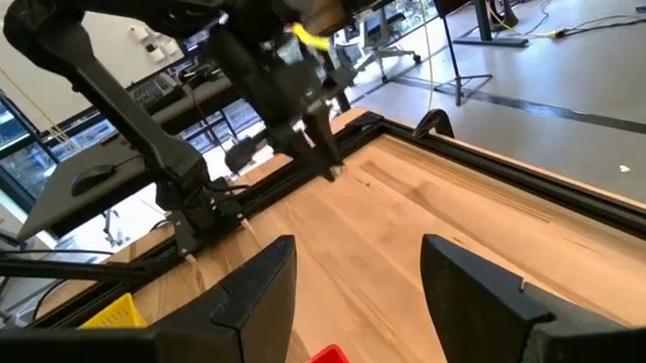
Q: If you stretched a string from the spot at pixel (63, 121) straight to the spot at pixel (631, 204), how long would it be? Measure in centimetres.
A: about 322.3 centimetres
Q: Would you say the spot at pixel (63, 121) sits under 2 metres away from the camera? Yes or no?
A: no
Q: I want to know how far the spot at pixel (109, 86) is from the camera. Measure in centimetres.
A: about 54.3 centimetres
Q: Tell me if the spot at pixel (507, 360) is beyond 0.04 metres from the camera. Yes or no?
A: yes
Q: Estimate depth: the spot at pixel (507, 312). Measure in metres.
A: about 0.063 metres
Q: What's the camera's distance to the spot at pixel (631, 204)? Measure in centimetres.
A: about 36.0 centimetres
